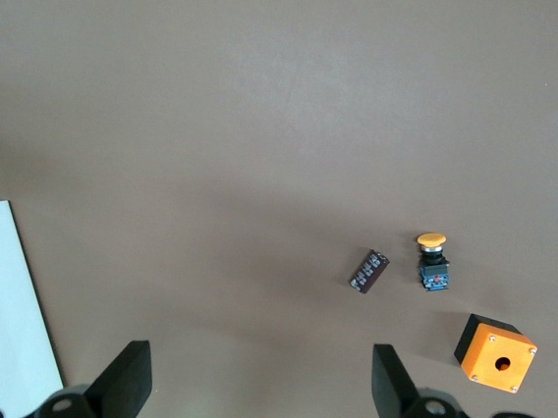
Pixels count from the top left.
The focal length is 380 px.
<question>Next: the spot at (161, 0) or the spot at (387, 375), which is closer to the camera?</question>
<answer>the spot at (387, 375)</answer>
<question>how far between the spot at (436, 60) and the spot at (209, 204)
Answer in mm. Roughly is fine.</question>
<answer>381 mm</answer>
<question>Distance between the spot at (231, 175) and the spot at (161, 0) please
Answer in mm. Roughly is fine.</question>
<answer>259 mm</answer>
